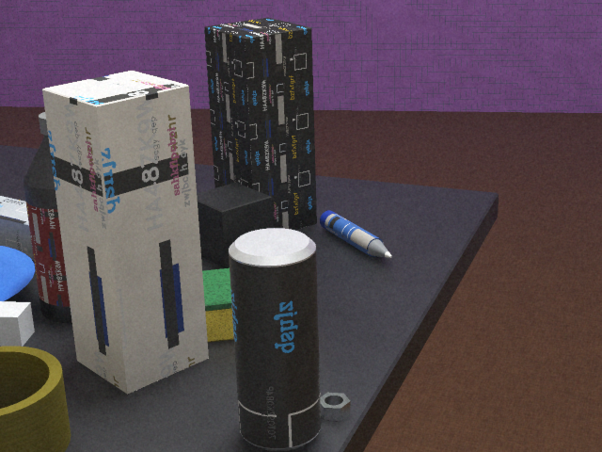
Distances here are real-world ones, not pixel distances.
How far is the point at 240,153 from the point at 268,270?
0.376 meters

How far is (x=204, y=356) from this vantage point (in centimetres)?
74.2

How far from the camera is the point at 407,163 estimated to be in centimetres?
341.5

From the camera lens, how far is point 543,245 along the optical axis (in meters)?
2.714

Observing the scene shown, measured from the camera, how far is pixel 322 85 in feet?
13.333

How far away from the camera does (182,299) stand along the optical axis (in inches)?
28.10

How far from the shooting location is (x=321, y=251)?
0.929 metres

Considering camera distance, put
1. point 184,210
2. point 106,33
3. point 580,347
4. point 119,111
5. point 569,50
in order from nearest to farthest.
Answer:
1. point 119,111
2. point 184,210
3. point 580,347
4. point 569,50
5. point 106,33

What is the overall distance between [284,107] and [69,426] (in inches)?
15.54

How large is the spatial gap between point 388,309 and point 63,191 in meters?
0.282

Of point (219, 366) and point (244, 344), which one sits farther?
point (219, 366)

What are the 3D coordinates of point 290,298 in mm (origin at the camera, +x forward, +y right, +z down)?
(590, -6, 43)

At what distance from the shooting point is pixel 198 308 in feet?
2.383

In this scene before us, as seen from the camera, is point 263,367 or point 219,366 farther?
point 219,366

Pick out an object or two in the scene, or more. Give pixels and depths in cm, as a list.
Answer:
- box (264,113): 92.2 cm

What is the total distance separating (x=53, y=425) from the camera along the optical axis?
2.041ft

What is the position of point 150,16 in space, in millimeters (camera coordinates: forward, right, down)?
(4071, -612, -853)

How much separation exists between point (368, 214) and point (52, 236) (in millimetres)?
354
